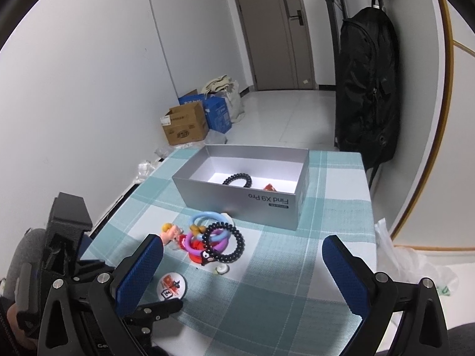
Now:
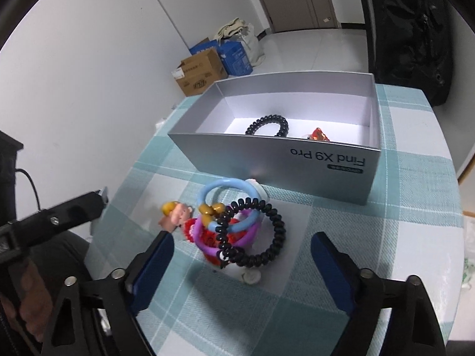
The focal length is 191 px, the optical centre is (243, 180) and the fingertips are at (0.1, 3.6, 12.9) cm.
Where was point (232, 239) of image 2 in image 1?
[210, 246]
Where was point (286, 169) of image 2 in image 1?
[246, 206]
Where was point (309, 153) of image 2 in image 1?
[258, 196]
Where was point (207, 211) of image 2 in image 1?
[195, 228]
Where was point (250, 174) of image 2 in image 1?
[223, 209]
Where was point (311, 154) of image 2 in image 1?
[259, 197]
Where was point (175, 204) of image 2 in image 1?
[171, 225]
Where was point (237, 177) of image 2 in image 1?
[215, 211]
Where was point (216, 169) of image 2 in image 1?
[201, 205]
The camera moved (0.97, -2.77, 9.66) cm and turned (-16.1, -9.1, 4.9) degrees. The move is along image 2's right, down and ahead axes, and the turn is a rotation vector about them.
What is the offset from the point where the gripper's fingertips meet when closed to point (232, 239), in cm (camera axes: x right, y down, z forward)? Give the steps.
In image 1: (210, 246)
Lens distortion: small
With the camera's turn undone = (210, 246) rotated by (16.1, 9.1, -4.9) degrees = (245, 191)
Parallax in y = 191 - 239 = -48 px
Pixels from centre = 191 - 180 = 11 px
Depth = (focal length * move down - pixels from centre * move ahead) / parallax = (191 * (-2.77) - 11 * 9.66) / (-48) = (-529.07 - 106.26) / (-48) = -635.33 / (-48) = 13.2 cm
Right of the camera = (x - centre x) * depth / focal length = (232 - 243) * 13.2 / 191 = -0.8 cm
Down from the camera = (y - centre y) * depth / focal length = (239 - 180) * 13.2 / 191 = 4.1 cm
From the fingertips = (right, down, depth) - fingertips = (-0.8, 4.1, 13.2) - (0.1, 3.6, 12.9) = (-0.9, 0.5, 0.3) cm
Between the fingers? yes
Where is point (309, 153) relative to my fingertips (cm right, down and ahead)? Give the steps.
In image 1: (258, 196)
Lens distortion: too large to triangulate
Estimated depth: about 11.2 cm
Right of the camera: about 4.1 cm
Down from the camera: about -1.7 cm
From the fingertips = (right, down, depth) - fingertips = (4.1, -1.7, 11.2) - (0.1, 3.6, 12.9) = (4.0, -5.3, -1.7) cm
Between the fingers? no
